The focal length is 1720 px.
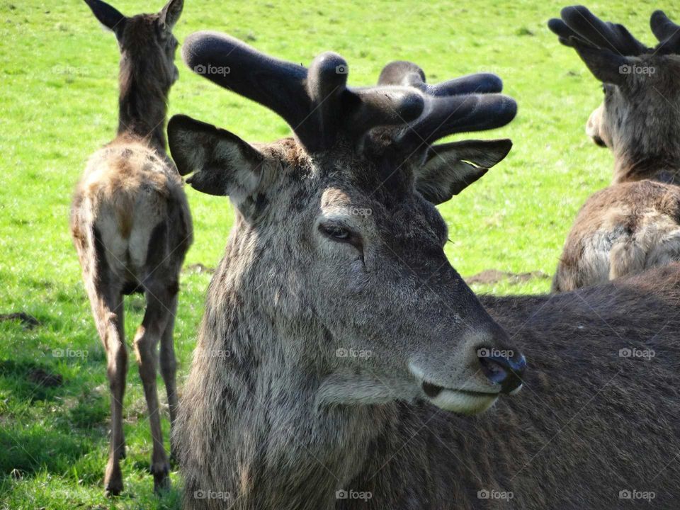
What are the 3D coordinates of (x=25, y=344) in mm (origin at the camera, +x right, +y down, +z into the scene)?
(-2841, 810, 15523)

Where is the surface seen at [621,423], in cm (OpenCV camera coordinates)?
(143, 86, 870)

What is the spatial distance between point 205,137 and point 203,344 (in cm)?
126

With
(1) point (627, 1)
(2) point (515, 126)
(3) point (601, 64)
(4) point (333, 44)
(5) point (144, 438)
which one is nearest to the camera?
(5) point (144, 438)

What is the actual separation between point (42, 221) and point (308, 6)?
1193 inches

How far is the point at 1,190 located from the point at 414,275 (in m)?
20.6

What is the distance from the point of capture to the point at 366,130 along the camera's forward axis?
24.5 feet

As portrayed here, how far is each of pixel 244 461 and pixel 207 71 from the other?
5.62 ft

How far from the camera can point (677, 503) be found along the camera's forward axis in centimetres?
873

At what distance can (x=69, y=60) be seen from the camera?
137ft

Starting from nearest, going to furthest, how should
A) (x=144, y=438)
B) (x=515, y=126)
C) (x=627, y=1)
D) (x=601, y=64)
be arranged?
(x=144, y=438)
(x=601, y=64)
(x=515, y=126)
(x=627, y=1)

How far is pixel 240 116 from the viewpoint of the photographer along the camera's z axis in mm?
36469

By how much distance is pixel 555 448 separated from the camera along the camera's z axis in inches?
329

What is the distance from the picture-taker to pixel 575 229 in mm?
14375

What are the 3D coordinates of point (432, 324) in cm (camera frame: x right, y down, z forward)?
(36, 27, 674)

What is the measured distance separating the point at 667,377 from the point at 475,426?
1.49 metres

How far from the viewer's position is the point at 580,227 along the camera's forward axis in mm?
14234

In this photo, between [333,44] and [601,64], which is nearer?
[601,64]

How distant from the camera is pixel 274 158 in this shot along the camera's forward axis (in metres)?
7.71

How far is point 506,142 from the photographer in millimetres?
8492

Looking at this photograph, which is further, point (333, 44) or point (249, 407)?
point (333, 44)

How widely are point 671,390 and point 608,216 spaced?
4.83 metres

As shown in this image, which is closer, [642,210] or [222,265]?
[222,265]
